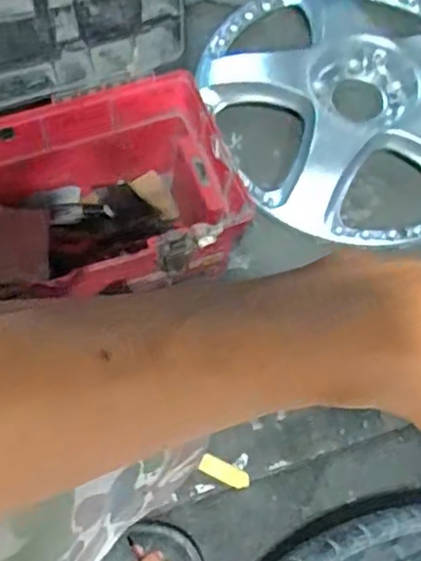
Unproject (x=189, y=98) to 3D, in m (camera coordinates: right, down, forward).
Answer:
(-0.025, -0.204, 0.751)

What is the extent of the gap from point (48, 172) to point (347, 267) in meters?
0.648

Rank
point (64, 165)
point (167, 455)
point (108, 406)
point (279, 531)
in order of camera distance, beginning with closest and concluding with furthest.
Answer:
point (108, 406) < point (167, 455) < point (279, 531) < point (64, 165)

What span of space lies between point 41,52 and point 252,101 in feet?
1.045

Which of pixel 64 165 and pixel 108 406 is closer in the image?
pixel 108 406

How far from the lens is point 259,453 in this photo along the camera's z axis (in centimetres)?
75.2

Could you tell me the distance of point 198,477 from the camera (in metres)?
0.718

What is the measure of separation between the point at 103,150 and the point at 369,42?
1.298ft

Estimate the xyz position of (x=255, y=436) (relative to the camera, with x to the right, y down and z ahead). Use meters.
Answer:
(0.051, 0.179, 0.756)

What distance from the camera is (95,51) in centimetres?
72.9

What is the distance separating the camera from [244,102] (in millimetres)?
913

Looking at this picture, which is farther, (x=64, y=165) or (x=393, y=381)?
(x=64, y=165)

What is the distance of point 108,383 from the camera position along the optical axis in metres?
0.200

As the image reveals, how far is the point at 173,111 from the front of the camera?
0.771 metres

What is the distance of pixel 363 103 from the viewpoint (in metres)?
0.954

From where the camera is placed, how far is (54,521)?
0.271 m

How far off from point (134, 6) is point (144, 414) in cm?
59.7

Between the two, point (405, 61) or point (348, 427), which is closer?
point (348, 427)

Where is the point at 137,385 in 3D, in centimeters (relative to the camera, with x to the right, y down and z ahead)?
(-2.2, 3.2, 19.9)

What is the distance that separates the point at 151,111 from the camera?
0.764 m

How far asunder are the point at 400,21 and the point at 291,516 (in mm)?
721

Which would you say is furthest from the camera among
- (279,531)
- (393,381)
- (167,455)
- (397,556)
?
(279,531)

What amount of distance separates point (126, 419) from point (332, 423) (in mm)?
600
